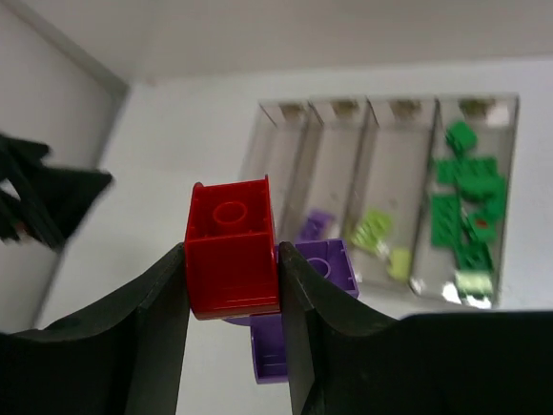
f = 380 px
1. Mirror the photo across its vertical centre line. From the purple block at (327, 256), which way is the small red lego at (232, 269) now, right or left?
Right
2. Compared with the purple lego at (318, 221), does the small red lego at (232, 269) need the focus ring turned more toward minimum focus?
Yes
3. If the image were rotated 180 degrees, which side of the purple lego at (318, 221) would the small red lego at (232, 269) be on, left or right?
Right
